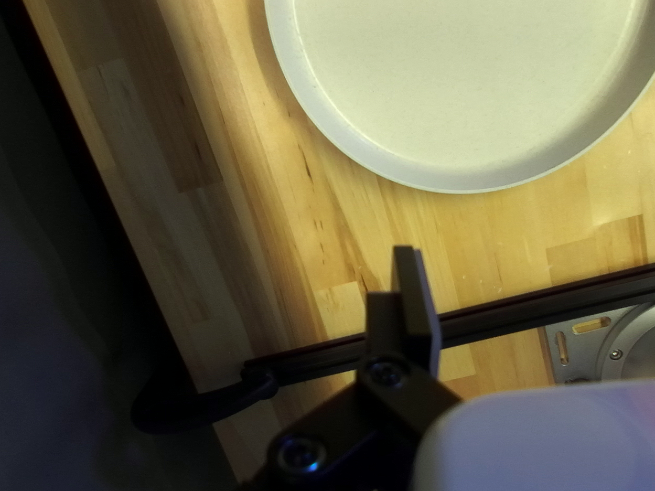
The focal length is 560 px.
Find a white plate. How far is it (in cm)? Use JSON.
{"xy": [465, 75], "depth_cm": 36.1}
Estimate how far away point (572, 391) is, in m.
0.079
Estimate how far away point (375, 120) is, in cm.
37.2
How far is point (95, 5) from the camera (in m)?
0.357
